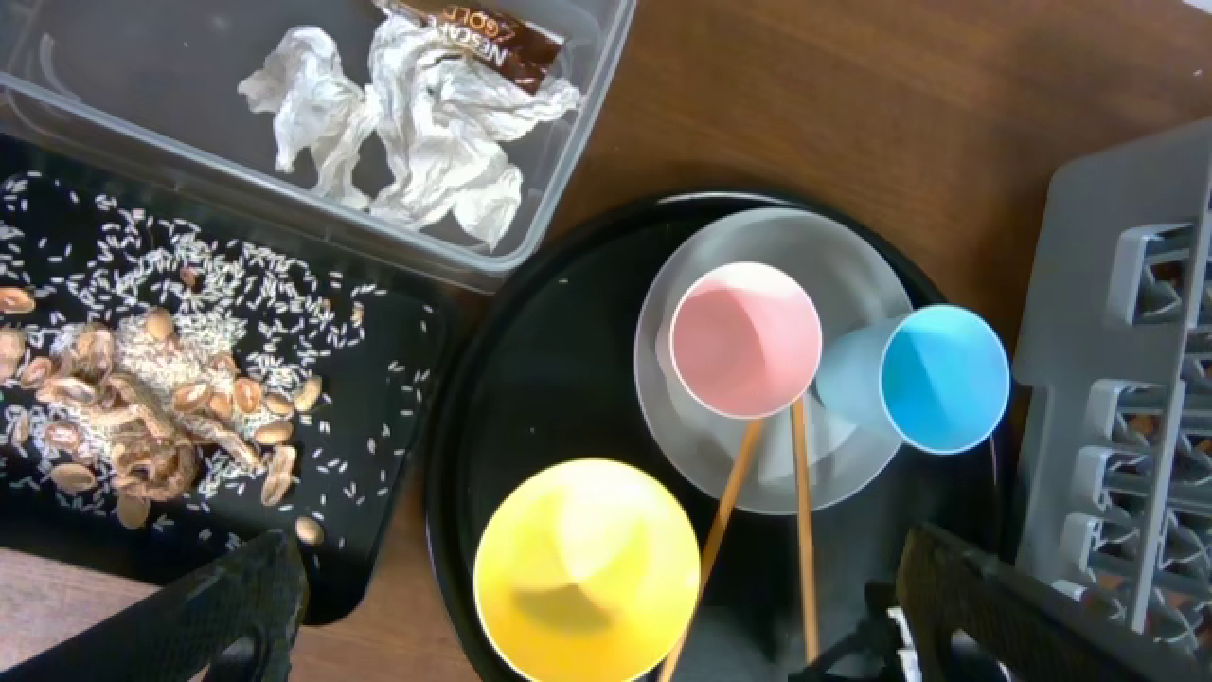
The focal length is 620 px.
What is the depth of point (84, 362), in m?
0.325
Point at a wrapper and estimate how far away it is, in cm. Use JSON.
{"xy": [481, 38], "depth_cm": 34.6}
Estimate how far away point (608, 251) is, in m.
0.381
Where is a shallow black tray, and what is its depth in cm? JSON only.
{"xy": [379, 512], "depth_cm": 35.0}
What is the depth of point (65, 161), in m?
0.335
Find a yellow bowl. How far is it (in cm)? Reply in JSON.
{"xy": [582, 567], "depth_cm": 36.2}
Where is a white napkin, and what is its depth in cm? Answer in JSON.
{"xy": [427, 131], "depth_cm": 34.1}
